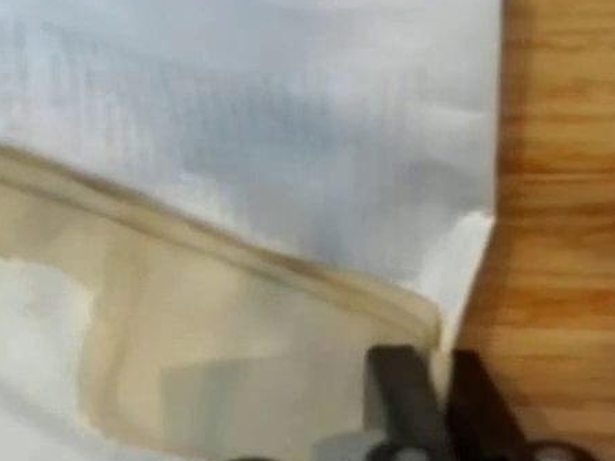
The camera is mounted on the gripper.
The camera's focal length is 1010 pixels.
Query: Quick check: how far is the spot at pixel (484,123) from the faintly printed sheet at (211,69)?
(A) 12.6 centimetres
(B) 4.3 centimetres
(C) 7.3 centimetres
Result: B
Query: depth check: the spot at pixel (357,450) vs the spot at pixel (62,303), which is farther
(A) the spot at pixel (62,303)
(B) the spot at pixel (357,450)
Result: A
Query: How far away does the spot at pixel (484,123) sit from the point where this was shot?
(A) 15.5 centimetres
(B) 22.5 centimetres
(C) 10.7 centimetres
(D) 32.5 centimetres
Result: A
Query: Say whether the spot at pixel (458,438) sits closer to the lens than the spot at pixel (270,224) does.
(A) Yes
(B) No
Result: A
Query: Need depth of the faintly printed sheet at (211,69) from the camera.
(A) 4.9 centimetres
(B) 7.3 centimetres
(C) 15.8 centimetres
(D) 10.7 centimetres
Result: C
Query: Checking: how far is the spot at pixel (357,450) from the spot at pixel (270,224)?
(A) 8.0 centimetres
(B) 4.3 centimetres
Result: B
